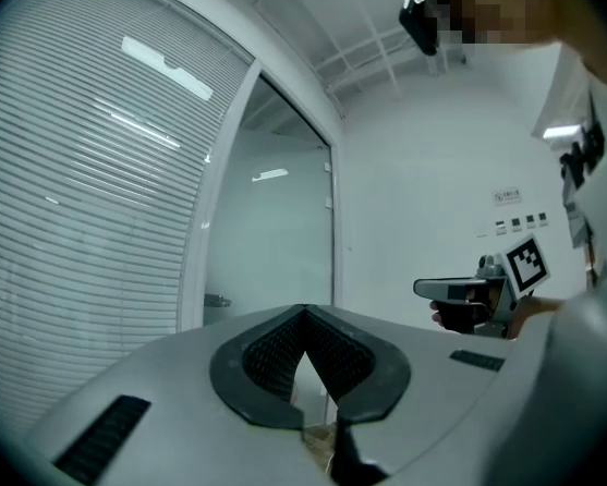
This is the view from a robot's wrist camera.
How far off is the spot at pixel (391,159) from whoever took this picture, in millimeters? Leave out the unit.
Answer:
1276
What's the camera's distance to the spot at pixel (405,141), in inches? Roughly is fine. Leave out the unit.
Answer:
48
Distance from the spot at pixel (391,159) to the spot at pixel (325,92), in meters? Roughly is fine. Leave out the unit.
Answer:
1.12
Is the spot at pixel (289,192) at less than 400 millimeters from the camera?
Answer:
nope
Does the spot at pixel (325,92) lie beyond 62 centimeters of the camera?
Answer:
yep
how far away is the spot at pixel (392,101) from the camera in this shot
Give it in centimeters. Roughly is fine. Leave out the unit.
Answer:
136
